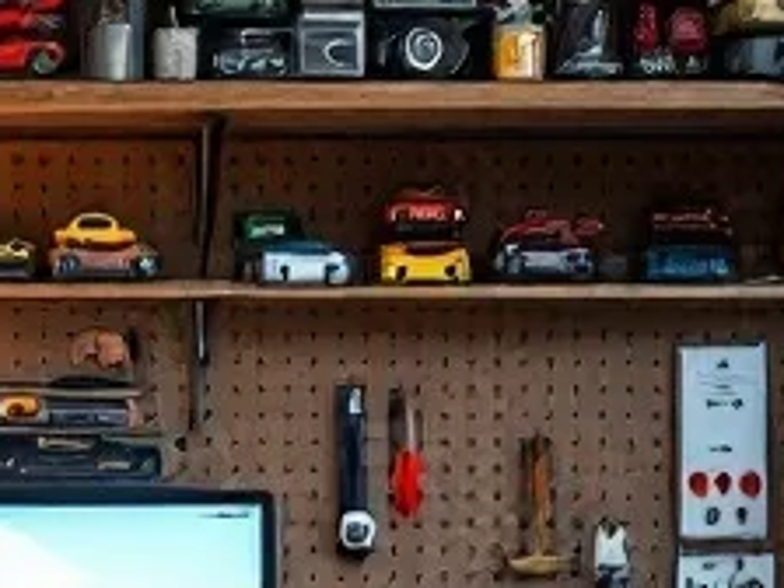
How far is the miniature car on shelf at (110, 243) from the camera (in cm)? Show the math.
Edges: (48, 250), (158, 253)
Physical span ≈ 15.2 cm
Apparent span = √((158 - 48)² + (253 - 250)²) = 110 px
Focal length ≈ 3500 px
Depth = focal length · physical span / apparent span = 3500 · 15.2 / 110 = 483.6 cm
